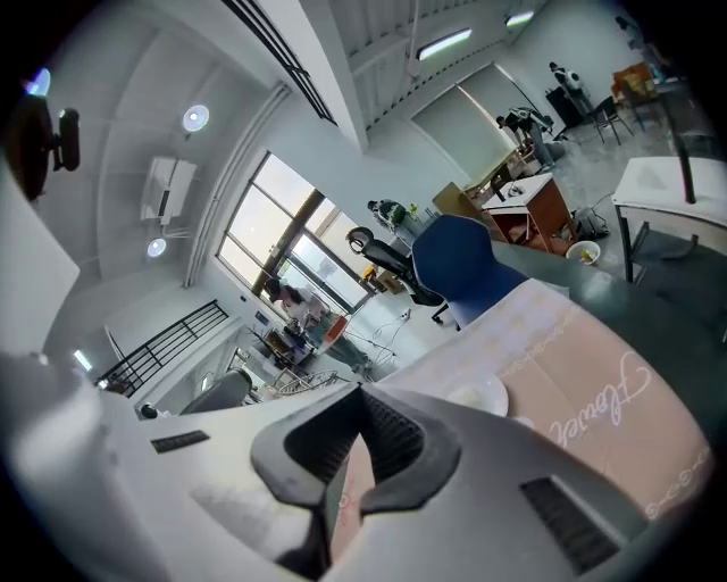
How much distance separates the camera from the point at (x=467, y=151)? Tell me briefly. Around 8.2 feet.
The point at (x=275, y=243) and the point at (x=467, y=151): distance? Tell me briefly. About 15.5 feet apart.
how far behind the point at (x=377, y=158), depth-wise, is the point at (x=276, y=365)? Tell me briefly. About 4.8 feet further away.
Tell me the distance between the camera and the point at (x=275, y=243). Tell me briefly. 12.7 feet or so.
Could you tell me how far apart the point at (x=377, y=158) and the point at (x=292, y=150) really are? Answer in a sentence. It's about 5.9 feet.
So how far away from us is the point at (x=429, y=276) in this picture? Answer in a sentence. I'd say 2.9 feet.
